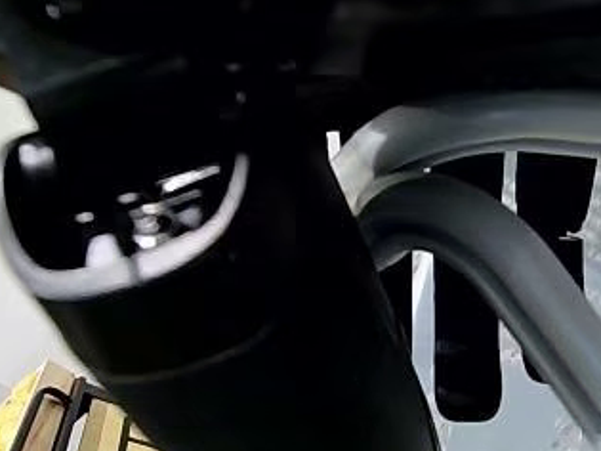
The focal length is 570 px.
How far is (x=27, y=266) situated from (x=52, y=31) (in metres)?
0.022

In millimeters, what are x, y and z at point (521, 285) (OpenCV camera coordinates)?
(33, 9, 82)

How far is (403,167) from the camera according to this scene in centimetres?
8.0

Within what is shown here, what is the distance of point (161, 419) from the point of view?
62mm

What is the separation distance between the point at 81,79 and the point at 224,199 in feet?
0.058

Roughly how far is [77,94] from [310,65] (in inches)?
0.87

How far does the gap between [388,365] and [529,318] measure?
31 millimetres

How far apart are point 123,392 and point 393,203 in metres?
0.044

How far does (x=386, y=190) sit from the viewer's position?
0.086 metres

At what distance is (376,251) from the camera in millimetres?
86

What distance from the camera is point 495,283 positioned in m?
0.083

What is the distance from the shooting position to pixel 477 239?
82 mm

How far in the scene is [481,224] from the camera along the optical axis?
0.082 metres

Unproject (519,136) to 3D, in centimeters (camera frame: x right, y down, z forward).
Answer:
(2.8, -1.2, 7.2)

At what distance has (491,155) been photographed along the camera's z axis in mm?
96

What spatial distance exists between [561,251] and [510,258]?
4.3cm

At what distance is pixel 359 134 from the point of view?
2.97 inches

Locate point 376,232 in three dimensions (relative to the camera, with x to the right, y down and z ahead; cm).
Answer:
(1.1, 0.1, 8.5)
